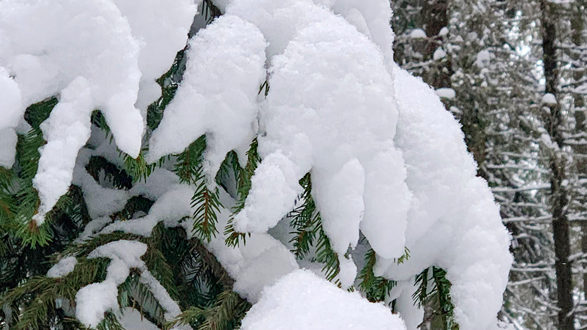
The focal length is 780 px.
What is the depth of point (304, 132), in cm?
102.3
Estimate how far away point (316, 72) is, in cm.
103.8
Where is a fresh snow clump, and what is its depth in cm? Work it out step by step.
Pixel: (215, 94)
Edge pixels: (180, 151), (245, 21)
Size in pixels = √((245 - 180)² + (151 - 21)²) = 145 px
Actual size ≈ 19.4 cm
Depth = focal length · actual size / size in pixels = 780 · 19.4 / 145 = 104.4 cm
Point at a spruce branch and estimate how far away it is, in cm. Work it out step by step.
Pixel: (242, 193)
Edge pixels: (230, 245), (256, 137)
Size in pixels = √((256 - 230)² + (245 - 137)²) = 111 px
Actual size ≈ 15.4 cm
Depth = focal length · actual size / size in pixels = 780 · 15.4 / 111 = 108.2 cm
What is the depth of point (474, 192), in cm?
125.9
